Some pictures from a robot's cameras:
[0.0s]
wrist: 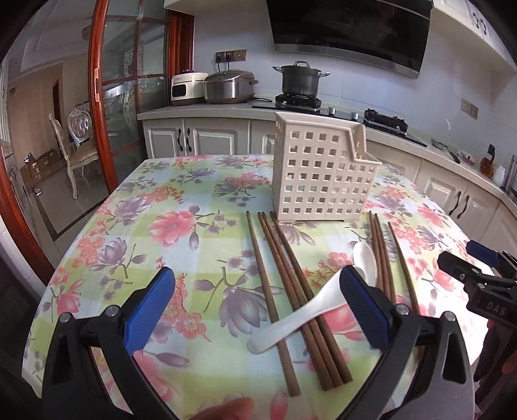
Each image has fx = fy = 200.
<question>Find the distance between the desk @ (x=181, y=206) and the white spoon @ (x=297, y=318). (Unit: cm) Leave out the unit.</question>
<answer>25.4</answer>
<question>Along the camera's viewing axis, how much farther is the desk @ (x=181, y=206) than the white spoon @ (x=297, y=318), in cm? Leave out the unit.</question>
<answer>16.4</answer>
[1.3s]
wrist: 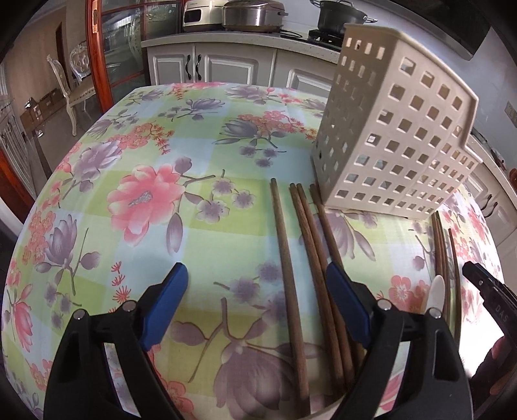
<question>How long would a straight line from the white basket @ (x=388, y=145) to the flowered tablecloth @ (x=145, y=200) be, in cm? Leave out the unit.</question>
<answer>19.4</answer>
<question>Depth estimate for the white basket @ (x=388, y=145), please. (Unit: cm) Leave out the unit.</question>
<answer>10.9</answer>
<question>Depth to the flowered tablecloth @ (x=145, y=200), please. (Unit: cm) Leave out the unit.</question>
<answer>15.3</answer>
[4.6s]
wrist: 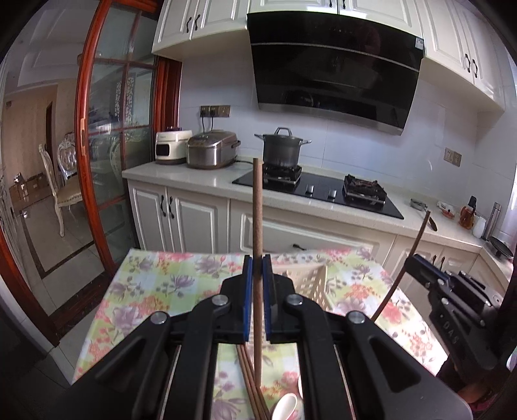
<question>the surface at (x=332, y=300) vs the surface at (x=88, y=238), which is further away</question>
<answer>surface at (x=88, y=238)</answer>
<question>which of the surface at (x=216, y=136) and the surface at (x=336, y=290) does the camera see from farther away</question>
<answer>surface at (x=216, y=136)</answer>
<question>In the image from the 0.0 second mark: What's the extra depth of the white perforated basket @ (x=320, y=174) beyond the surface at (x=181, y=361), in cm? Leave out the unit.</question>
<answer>11.8</answer>
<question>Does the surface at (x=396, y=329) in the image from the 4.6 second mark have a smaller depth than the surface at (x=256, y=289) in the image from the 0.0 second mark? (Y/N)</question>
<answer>N</answer>
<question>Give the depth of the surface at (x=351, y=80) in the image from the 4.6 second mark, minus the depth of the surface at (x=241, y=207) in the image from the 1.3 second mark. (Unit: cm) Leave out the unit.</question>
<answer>63.0</answer>
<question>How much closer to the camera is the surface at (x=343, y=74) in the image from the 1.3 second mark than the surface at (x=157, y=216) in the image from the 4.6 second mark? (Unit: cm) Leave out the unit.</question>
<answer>97.8</answer>
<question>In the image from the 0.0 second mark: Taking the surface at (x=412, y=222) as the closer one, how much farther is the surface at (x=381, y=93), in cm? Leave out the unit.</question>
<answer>60.0</answer>
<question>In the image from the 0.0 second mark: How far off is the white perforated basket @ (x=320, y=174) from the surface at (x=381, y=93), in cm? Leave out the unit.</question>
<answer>118.6</answer>
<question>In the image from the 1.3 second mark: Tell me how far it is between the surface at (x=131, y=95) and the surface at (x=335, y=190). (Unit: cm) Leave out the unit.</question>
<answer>42.3</answer>
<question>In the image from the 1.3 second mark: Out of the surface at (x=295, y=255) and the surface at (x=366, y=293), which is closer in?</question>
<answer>surface at (x=366, y=293)</answer>
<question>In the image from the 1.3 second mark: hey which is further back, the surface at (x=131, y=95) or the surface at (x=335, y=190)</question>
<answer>surface at (x=131, y=95)</answer>
